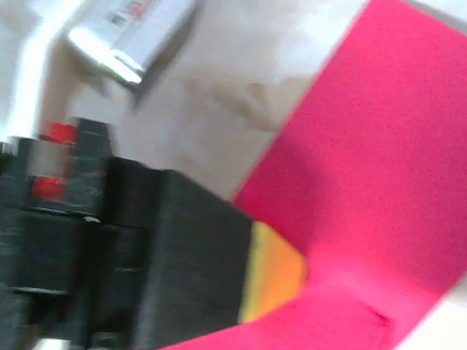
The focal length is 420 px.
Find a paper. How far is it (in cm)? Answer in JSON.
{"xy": [420, 141], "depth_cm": 15.8}
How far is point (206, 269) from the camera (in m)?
0.136
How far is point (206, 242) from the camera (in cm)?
13.5
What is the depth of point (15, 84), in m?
0.258
